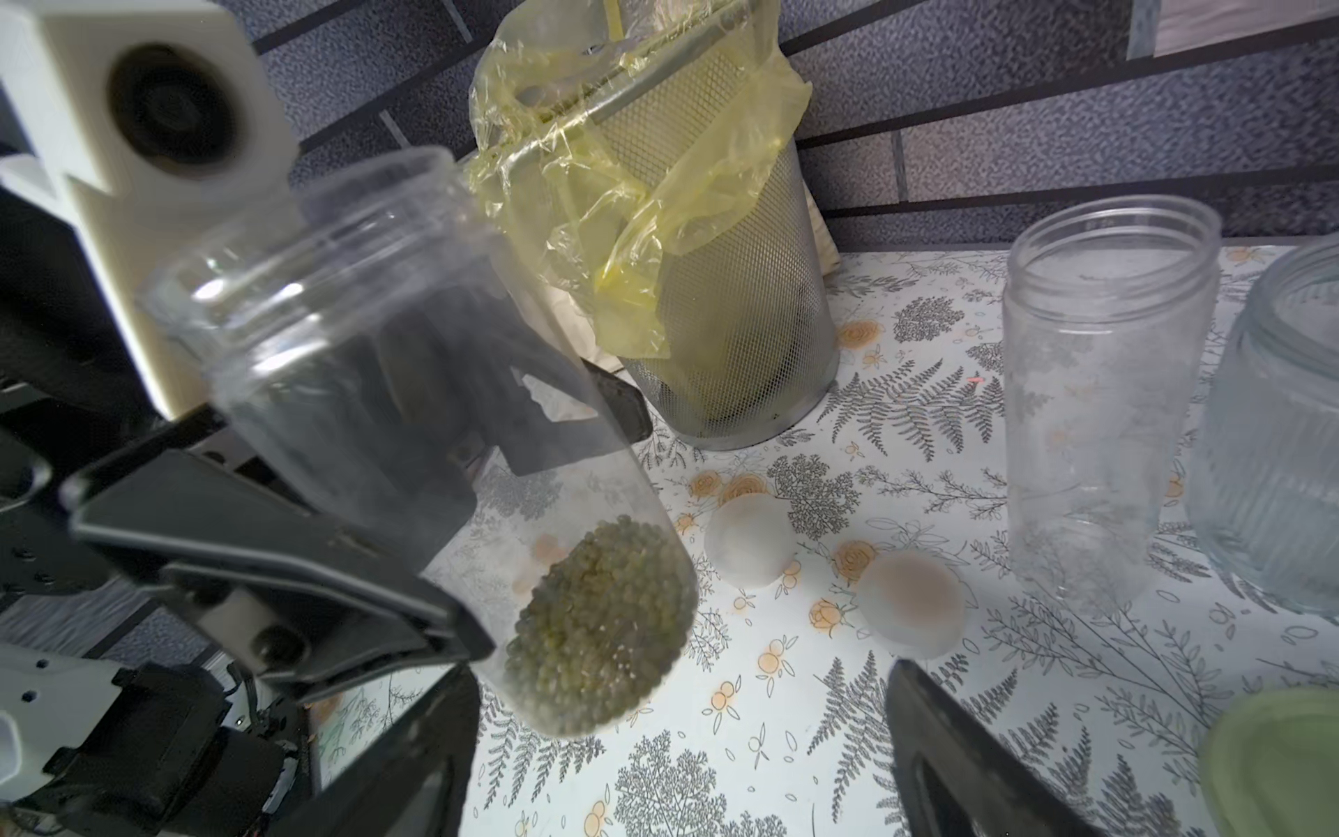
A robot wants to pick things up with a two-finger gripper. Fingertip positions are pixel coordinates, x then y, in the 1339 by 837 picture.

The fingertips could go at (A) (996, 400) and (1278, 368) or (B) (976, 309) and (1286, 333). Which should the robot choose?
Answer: B

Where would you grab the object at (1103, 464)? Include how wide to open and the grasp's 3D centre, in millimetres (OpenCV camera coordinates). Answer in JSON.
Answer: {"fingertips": [[974, 326], [1260, 317]], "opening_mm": 77, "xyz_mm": [155, -34, 172]}

